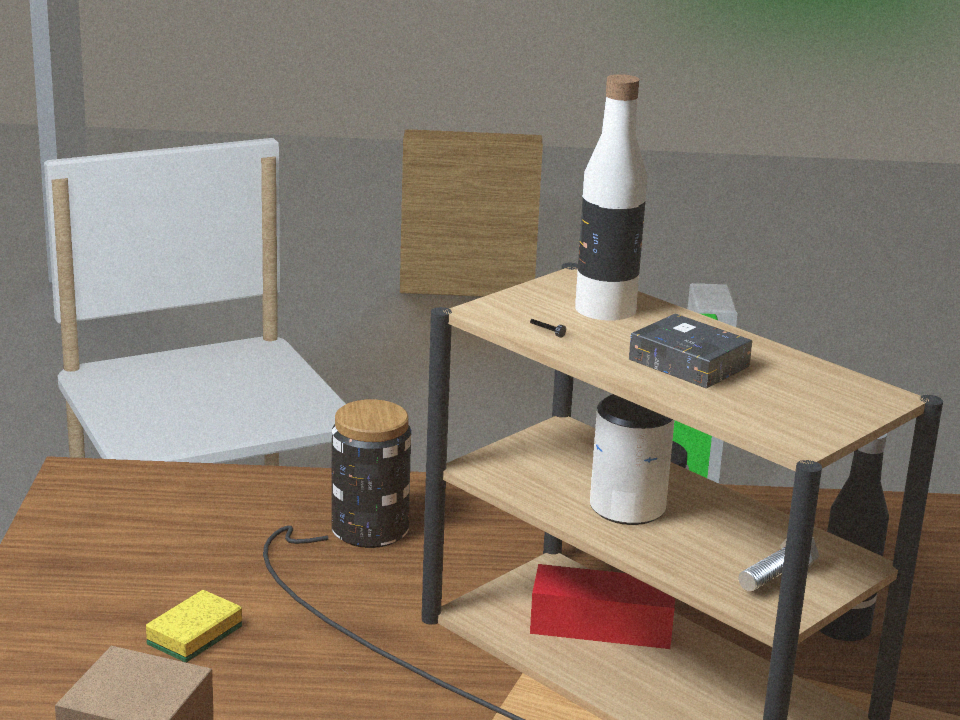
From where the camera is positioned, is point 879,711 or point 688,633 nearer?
point 879,711

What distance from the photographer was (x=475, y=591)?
1820mm

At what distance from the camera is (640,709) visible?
5.371 feet

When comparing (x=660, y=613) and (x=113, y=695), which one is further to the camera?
(x=660, y=613)

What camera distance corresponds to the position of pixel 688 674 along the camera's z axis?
1694 mm

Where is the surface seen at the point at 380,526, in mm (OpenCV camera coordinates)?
(-112, 187, 1901)

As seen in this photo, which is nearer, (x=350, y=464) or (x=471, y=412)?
(x=350, y=464)

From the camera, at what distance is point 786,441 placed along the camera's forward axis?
1.41m

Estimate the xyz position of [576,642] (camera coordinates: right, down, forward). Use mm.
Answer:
(99, 290, 1739)

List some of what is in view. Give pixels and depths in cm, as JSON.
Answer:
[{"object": "block", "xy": [600, 607], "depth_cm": 172.5}, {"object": "box", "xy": [690, 350], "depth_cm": 151.0}]

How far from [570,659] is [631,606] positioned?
82 millimetres

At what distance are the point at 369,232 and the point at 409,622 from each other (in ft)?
11.23

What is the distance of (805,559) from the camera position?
55.11 inches

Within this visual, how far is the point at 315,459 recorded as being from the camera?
12.362ft

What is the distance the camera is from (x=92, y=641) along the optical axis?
1.73 meters

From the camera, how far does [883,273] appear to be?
16.351ft

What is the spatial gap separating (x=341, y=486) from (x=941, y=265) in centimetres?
355.1

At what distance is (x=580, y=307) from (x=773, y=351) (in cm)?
19.3
